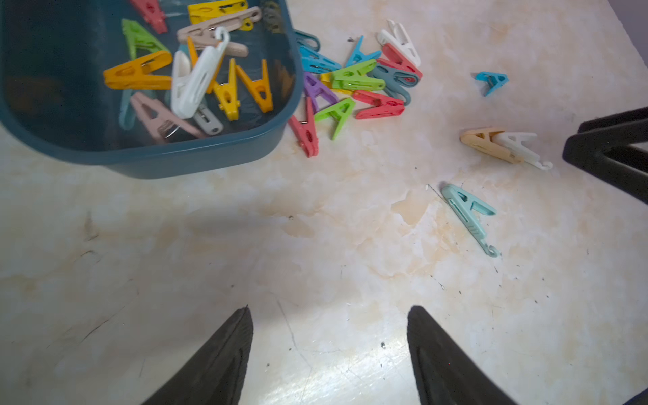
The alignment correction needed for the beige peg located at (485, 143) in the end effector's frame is 7.1 inches to the right and 0.9 inches up.
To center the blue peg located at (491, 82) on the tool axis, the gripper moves 8.6 inches to the right and 3.1 inches up.
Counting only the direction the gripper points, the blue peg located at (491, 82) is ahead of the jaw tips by 10.4 inches.
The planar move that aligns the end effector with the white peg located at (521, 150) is 9.0 inches to the right and 0.5 inches up.
